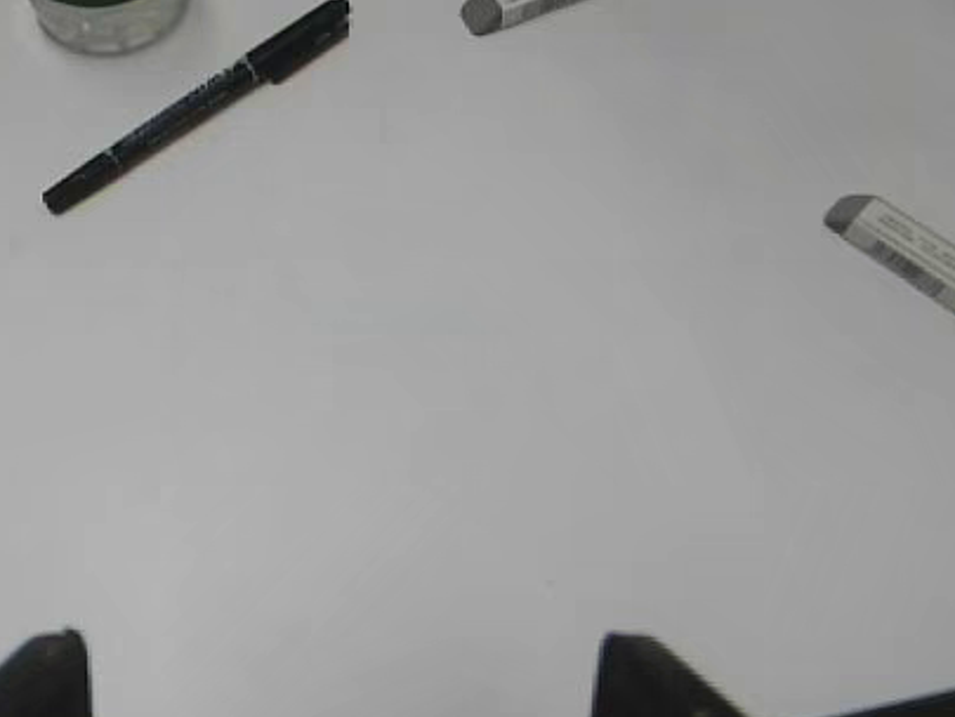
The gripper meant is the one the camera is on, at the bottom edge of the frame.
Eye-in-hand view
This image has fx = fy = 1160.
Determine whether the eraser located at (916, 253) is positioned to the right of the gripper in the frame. yes
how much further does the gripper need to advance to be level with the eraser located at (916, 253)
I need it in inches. 11.2
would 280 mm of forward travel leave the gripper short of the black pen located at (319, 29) yes
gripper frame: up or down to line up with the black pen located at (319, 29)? up
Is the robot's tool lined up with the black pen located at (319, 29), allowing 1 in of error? no
